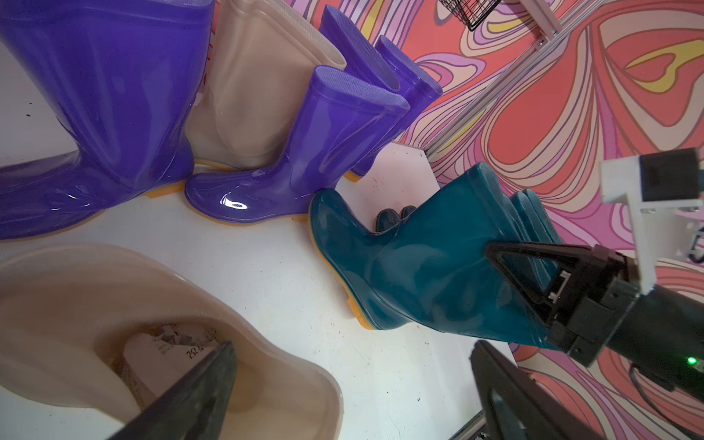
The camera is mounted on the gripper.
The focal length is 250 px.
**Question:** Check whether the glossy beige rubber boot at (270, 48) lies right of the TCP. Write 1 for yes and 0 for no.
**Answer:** 0

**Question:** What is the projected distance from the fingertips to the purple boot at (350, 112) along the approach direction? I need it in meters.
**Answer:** 0.265 m.

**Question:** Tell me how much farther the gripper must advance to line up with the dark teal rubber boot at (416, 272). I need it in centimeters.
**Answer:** 20.1 cm.

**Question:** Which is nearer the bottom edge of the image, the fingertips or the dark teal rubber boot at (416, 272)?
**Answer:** The fingertips.

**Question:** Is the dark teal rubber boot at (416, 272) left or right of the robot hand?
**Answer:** Right.

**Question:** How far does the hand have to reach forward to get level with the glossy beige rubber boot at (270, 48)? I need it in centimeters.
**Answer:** 30.1 cm.

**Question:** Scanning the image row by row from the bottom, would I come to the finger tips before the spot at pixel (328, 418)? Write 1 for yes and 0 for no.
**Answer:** 0.

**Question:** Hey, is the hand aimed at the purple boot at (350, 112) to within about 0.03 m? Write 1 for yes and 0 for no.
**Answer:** 0

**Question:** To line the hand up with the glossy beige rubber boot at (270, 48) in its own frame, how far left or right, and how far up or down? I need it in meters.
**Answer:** 0.104 m left, then 0.125 m up.

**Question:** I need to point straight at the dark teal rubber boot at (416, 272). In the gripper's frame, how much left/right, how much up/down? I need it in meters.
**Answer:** 0.086 m right, then 0.124 m down.

